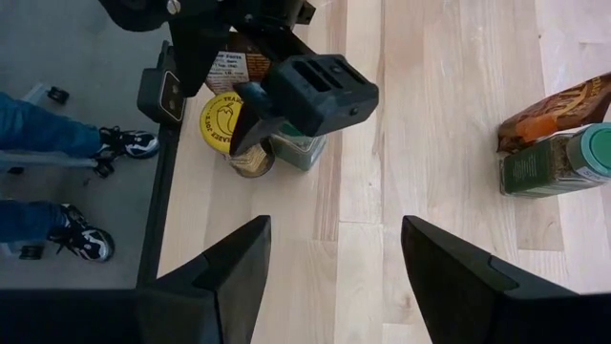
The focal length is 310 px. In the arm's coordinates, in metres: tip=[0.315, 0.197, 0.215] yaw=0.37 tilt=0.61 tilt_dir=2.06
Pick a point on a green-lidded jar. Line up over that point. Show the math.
Green-lidded jar: pixel (563, 165)
Spot straight below the gripper: (334, 242)
Gap right in the image ~ 0.188 m
Gap up in the image ~ 0.059 m
Image right, in the arm's axes = (cos(yaw), sin(yaw)) = (cos(0.37), sin(0.37)) = (0.932, 0.362)
Image up, in the arm's axes = (-sin(yaw), cos(yaw)) = (-0.362, 0.932)
Move = gap right * image right + gap up * image up = 0.188 * (0.932, 0.362) + 0.059 * (-0.362, 0.932) = (0.154, 0.123) m
New position = tip + move = (0.315, 0.197) + (0.154, 0.123) = (0.469, 0.320) m
Distance to move = sqrt(0.154**2 + 0.123**2) = 0.197 m
Already lined up (within 0.02 m)? 0.197 >= 0.02, so no
